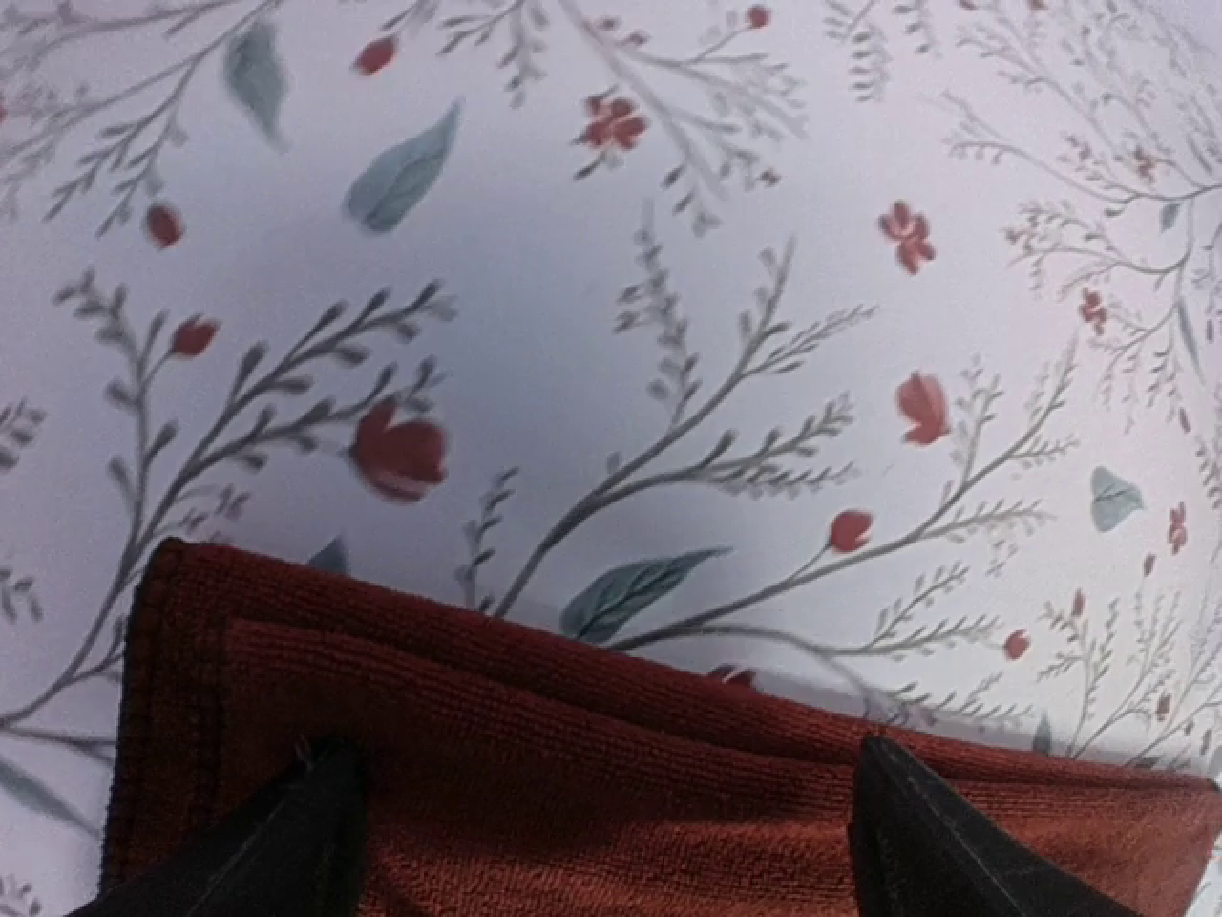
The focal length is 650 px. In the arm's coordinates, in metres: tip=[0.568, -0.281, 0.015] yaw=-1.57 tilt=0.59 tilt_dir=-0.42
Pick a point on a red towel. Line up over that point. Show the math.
Red towel: pixel (562, 778)
Going straight down, the gripper lands at: (596, 763)
Offset right in the picture: about -0.006 m
Offset up in the picture: about -0.003 m
Picture right, in the arm's axes = (cos(yaw), sin(yaw)) = (cos(-1.57), sin(-1.57)) = (0.001, -1.000)
Picture up, in the arm's axes = (-sin(yaw), cos(yaw)) = (1.000, 0.001)
Move = offset right * picture right + offset up * picture up = -0.006 * (0.001, -1.000) + (-0.003) * (1.000, 0.001) = (-0.003, 0.006) m
New position = tip + move = (0.568, -0.281) + (-0.003, 0.006) = (0.565, -0.275) m
Distance to move = sqrt((-0.003)^2 + 0.006^2) = 0.007 m
Lined up to begin with (within 0.02 m)? 0.007 < 0.02, so yes
